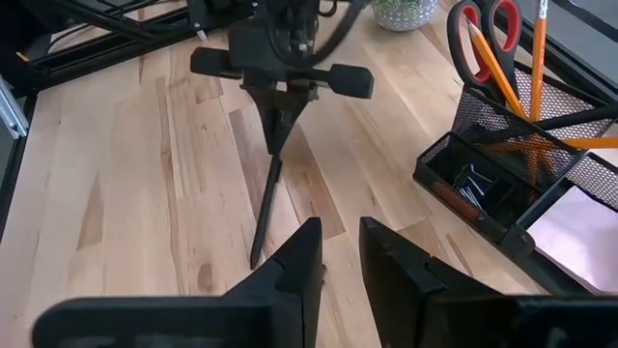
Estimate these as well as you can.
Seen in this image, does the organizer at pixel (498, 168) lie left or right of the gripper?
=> Right
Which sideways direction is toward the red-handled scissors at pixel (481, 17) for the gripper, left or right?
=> Right
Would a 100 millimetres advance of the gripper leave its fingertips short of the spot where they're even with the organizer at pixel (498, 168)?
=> Yes
